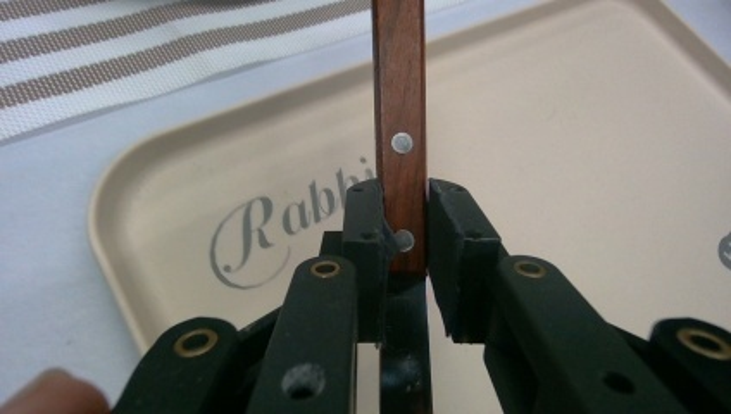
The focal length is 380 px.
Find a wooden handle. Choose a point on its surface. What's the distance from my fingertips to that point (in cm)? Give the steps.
Where the fingertips would meet: pixel (398, 213), depth ≈ 11.2 cm
Wooden handle: pixel (399, 81), depth ≈ 9.9 cm
Forward = object depth − fingertip depth = 9.9 − 11.2 = -1.3 cm
Right of the fingertips ≈ -0.1 cm
Down from the fingertips ≈ -3.5 cm
Distance = √(forward² + right² + down²) = √((-1.3)² + (-0.1)² + (-3.5)²) = 3.7 cm
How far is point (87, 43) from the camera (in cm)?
16.3
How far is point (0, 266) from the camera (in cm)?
12.3
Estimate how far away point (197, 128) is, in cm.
14.7
